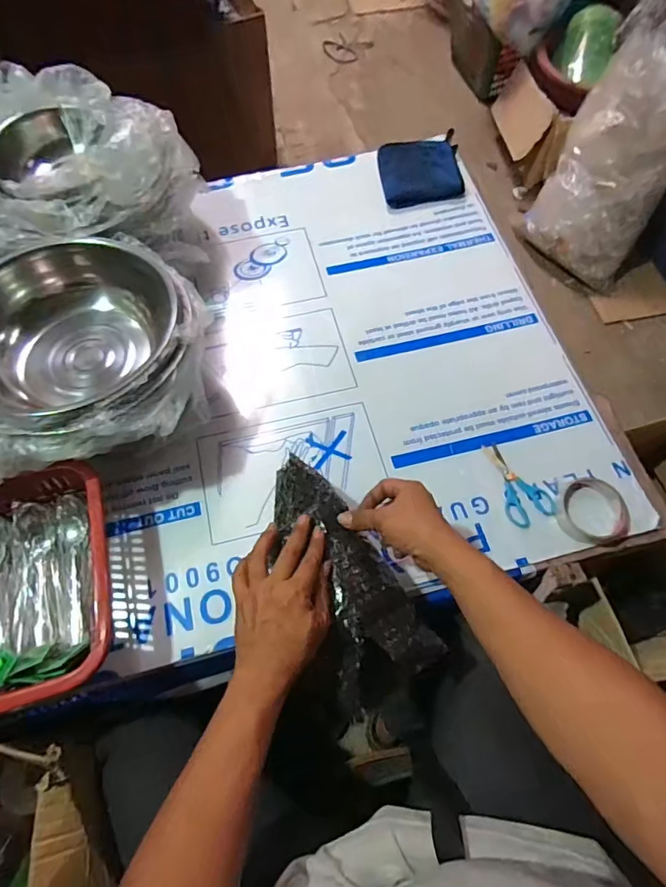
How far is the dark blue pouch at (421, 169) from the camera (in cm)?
87.1
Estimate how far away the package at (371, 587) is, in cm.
51.4
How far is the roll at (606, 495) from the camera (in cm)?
61.9
